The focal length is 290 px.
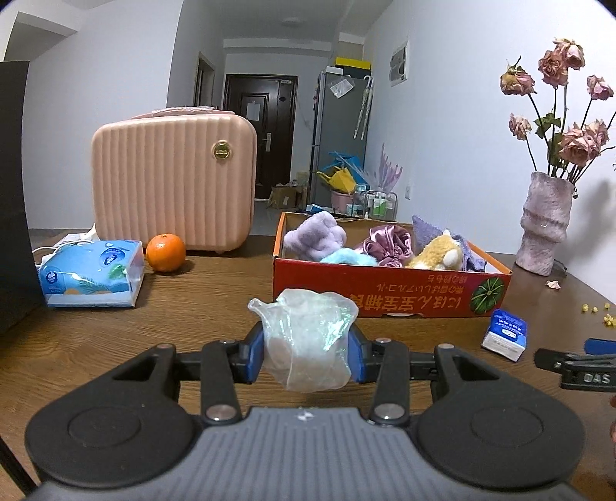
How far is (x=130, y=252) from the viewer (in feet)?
1.056

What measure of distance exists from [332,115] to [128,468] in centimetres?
308.3

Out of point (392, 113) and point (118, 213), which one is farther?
point (392, 113)

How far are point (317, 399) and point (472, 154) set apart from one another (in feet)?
4.327

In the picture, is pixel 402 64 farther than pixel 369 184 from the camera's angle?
No

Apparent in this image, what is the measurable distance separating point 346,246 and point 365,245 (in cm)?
19.7

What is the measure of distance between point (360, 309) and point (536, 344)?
0.845ft

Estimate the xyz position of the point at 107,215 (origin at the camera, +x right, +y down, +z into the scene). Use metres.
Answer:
(-0.351, -0.076, 0.417)

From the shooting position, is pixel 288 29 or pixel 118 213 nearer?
pixel 118 213

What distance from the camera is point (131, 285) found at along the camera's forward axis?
29.9 cm

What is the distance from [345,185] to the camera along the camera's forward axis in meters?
2.541

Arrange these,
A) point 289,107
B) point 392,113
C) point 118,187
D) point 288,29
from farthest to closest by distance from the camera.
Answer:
point 289,107, point 288,29, point 392,113, point 118,187

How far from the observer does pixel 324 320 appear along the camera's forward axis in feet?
0.438

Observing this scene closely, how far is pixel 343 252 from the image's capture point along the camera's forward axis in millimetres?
312

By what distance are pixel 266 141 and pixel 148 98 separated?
98.26 inches

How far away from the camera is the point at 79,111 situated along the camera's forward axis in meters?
1.950

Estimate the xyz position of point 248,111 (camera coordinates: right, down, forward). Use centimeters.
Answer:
(-94.5, -235.5, 416.6)

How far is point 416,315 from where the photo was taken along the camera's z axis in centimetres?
34.5

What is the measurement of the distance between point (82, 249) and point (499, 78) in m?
1.429

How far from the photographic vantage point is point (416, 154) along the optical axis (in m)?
1.712

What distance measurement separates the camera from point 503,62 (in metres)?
0.766

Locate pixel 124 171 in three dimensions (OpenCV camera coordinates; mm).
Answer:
(-303, -143, 394)

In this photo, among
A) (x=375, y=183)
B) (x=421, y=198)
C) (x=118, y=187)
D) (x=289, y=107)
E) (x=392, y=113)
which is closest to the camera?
(x=118, y=187)
